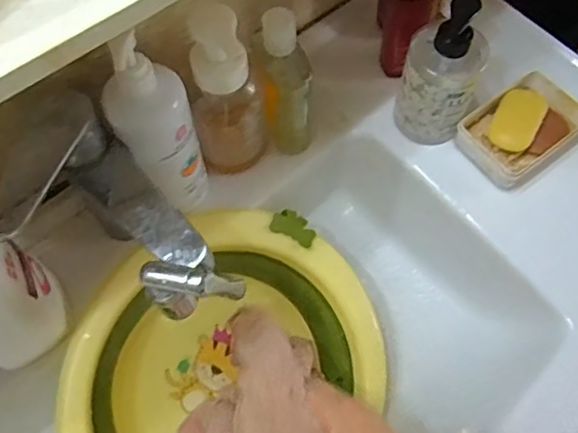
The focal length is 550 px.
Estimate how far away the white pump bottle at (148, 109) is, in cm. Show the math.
Endpoints: (108, 41), (201, 202)
Physical size: about 15.1 cm
Apparent size = sqrt((201 - 108)^2 + (202 - 41)^2) = 186 px
Distance = focal length * physical size / apparent size = 550 * 15.1 / 186 = 44.7 cm
